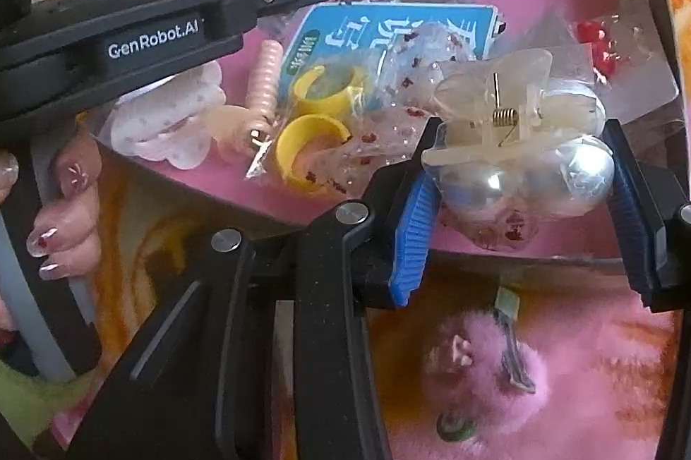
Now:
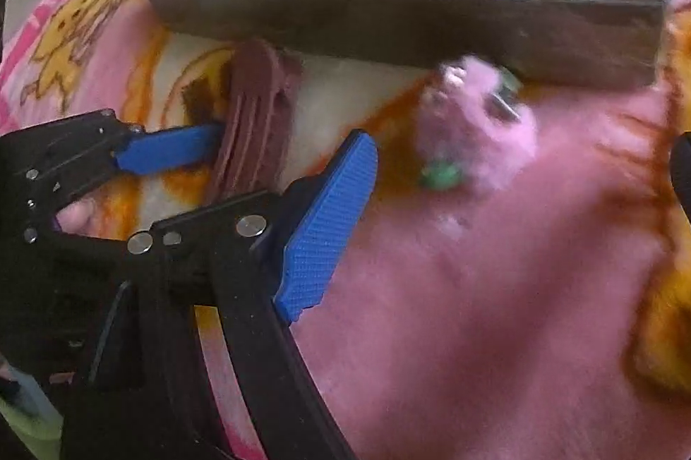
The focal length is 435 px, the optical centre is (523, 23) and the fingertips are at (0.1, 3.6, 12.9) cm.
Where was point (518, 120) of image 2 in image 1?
[530, 391]
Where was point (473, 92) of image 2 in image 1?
[483, 372]
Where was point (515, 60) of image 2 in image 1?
[512, 285]
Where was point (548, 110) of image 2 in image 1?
[551, 326]
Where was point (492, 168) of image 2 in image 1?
[510, 426]
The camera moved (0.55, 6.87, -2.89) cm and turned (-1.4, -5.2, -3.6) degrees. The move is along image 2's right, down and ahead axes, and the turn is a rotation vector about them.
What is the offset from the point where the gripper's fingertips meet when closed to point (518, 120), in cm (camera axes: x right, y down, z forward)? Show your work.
Same point in image 1: (530, 391)
Lens distortion: too large to triangulate
Estimated depth ≈ 11.5 cm
Right of the camera = (x - centre x) · depth / focal length = (518 - 523) · 11.5 / 435 = -0.1 cm
Down from the camera = (y - centre y) · depth / focal length = (120 - 23) · 11.5 / 435 = 2.6 cm
Offset = (right, down, depth) - fingertips = (-0.1, 2.6, 11.5) - (0.1, 3.6, 12.9) = (-0.2, -1.0, -1.4) cm
Between the fingers? maybe
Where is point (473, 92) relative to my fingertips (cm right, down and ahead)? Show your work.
Same point in image 1: (483, 372)
Lens distortion: too large to triangulate
Estimated depth ≈ 11.5 cm
Right of the camera = (x - centre x) · depth / focal length = (473 - 523) · 11.5 / 435 = -1.3 cm
Down from the camera = (y - centre y) · depth / focal length = (92 - 23) · 11.5 / 435 = 1.8 cm
Offset = (right, down, depth) - fingertips = (-1.3, 1.8, 11.5) - (0.1, 3.6, 12.9) = (-1.4, -1.8, -1.4) cm
Between the fingers? no
